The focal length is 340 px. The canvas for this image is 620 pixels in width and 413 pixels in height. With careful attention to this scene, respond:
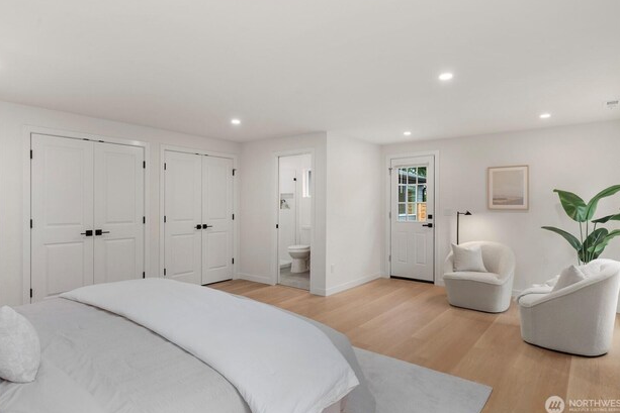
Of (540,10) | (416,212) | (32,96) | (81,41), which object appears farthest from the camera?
(416,212)

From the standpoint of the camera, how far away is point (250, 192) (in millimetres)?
5771

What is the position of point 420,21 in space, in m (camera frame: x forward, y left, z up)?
(1.93, -0.63, 1.06)

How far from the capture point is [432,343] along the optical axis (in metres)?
3.17

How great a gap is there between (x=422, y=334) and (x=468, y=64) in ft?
8.24

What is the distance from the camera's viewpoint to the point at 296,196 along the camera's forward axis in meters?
7.22

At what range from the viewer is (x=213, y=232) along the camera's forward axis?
5.53 m

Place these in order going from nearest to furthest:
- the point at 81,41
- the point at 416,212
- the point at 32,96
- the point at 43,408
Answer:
the point at 43,408 < the point at 81,41 < the point at 32,96 < the point at 416,212

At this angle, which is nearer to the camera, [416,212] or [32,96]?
[32,96]

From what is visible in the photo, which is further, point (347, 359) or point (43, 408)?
point (347, 359)

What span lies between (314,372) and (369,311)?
2725 mm

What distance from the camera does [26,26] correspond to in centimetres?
202

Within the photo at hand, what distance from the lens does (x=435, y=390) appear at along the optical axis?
2383 mm

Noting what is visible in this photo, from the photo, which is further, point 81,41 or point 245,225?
point 245,225

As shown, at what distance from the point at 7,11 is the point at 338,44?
6.12 feet

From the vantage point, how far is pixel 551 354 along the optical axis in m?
2.92

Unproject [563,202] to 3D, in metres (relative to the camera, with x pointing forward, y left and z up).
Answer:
(3.92, -2.96, 0.05)

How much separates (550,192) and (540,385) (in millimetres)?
2909

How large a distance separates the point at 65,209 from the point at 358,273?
404 centimetres

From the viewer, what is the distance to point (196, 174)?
207 inches

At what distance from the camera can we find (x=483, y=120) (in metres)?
4.13

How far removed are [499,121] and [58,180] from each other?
5.28 metres

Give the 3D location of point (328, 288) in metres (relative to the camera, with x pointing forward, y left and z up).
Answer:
(4.85, -0.26, -1.17)
